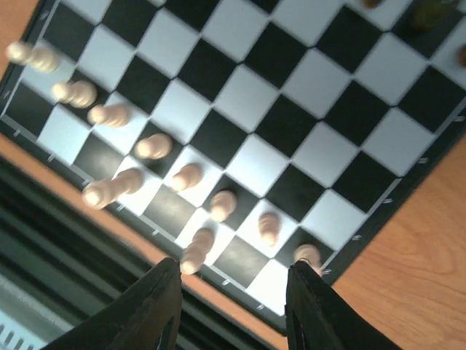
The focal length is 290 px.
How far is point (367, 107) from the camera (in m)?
0.179
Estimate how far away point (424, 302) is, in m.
0.212
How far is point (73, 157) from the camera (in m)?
0.207
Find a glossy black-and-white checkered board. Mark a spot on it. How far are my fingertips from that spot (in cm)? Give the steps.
Where the fingertips would meet: at (236, 275), depth ≈ 9.5 cm
Glossy black-and-white checkered board: at (309, 107), depth ≈ 18.3 cm
Forward = object depth - fingertip depth = 18.3 - 9.5 = 8.8 cm
Right of the fingertips ≈ 4.8 cm
Down from the fingertips ≈ -7.7 cm
Total distance = sqrt(forward^2 + right^2 + down^2) = sqrt(8.8^2 + 4.8^2 + (-7.7)^2) = 12.6 cm
